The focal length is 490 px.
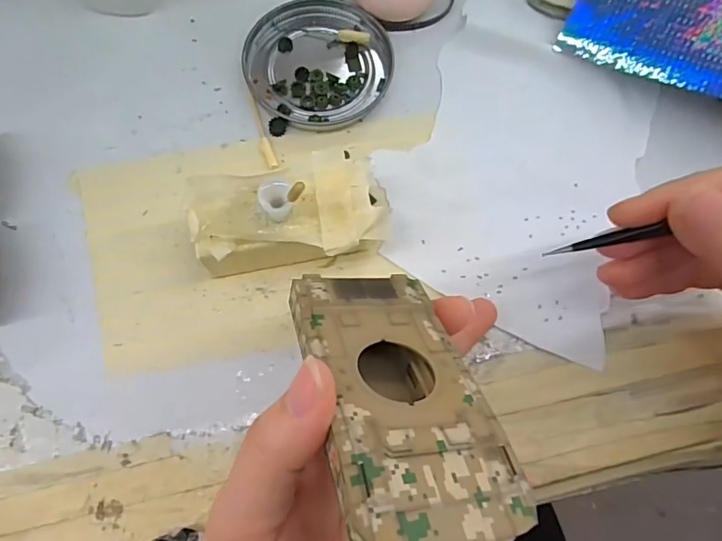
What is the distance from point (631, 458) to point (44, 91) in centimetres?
34.4

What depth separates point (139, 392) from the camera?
22.1 centimetres

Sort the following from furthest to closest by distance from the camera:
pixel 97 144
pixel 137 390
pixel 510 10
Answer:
pixel 510 10 > pixel 97 144 > pixel 137 390

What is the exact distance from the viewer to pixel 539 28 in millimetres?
280

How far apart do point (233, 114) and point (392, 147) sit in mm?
87

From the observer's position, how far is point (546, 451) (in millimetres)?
222

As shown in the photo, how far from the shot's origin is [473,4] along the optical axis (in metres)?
0.29

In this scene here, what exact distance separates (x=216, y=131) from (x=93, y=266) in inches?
3.61

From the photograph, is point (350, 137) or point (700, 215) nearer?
point (700, 215)

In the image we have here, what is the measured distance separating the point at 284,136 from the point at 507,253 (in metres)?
0.13

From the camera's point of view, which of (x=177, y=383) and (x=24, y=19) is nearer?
(x=177, y=383)

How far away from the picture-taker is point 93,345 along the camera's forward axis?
225mm

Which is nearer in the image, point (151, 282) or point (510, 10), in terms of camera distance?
point (151, 282)

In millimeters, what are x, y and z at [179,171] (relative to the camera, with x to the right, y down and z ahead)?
(-94, -51, 250)

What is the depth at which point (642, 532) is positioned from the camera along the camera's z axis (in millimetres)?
964

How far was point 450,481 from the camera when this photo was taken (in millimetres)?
128

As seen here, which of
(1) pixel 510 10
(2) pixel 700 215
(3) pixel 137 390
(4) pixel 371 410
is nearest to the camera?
(4) pixel 371 410

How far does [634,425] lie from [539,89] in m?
0.18

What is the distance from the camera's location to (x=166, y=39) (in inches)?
10.60

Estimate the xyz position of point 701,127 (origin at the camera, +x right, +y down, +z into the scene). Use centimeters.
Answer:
(18.4, -7.7, 27.3)

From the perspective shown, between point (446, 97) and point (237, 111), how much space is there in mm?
113

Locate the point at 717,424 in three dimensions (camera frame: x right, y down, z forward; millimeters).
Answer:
(158, 68, 226)

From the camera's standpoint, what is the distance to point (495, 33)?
27.9 centimetres
